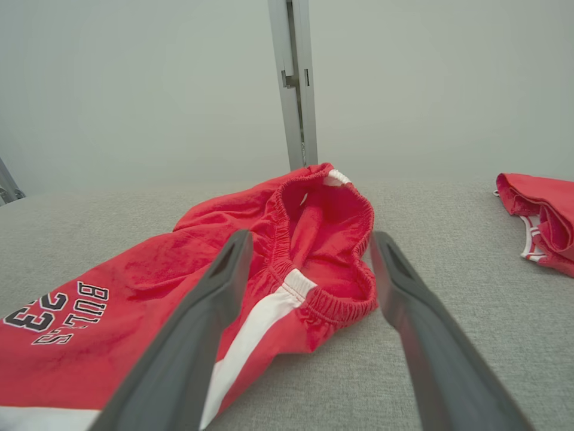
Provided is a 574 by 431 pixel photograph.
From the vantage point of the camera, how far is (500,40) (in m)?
0.549

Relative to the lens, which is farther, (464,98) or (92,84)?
(92,84)

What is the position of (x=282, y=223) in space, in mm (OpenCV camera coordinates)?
(-4, 8, 288)

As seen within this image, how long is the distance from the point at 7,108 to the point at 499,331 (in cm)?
123.8

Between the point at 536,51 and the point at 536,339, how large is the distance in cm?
63.0

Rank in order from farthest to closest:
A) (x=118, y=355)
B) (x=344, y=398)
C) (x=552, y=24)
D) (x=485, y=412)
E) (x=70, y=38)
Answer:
(x=70, y=38) → (x=552, y=24) → (x=118, y=355) → (x=344, y=398) → (x=485, y=412)

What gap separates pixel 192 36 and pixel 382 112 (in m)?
0.460

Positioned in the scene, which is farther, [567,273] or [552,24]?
[552,24]

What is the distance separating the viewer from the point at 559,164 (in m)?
0.639

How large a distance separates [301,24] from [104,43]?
479mm

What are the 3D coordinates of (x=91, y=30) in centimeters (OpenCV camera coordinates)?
(-46.5, -44.2, 70.0)

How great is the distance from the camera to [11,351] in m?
0.203

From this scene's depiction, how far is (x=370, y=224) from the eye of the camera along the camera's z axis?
0.271 metres

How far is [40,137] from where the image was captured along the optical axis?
0.891 m

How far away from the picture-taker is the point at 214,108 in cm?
74.0

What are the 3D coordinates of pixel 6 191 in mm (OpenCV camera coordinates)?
(-931, -80, 980)

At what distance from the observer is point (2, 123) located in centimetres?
89.1

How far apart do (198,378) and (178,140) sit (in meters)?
0.821

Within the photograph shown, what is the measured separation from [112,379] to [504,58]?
78.8 cm

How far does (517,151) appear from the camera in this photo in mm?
645

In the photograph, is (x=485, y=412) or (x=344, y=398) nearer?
(x=485, y=412)

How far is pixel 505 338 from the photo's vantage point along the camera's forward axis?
197mm

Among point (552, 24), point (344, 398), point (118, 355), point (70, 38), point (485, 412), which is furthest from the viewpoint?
point (70, 38)
